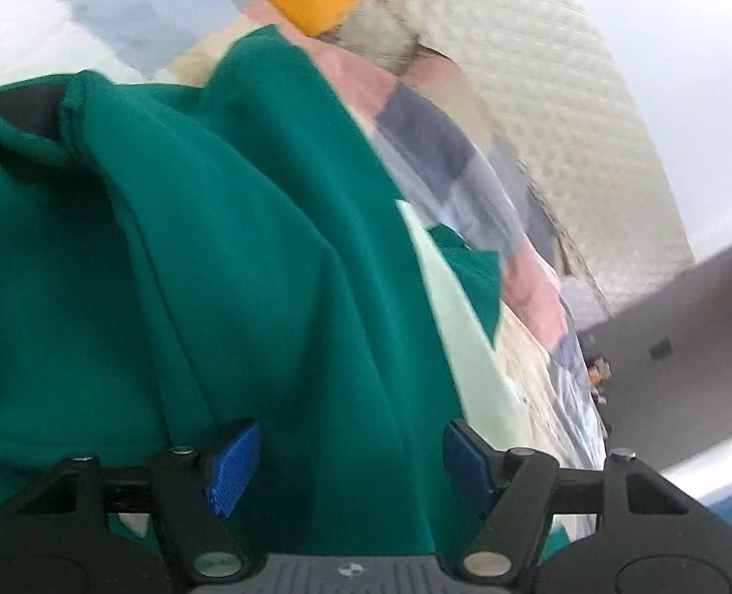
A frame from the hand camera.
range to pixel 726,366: 133 cm
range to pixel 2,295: 12 cm
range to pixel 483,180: 73 cm
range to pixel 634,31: 86 cm
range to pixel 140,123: 15 cm
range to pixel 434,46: 87 cm
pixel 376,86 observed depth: 65 cm
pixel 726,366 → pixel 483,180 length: 137 cm
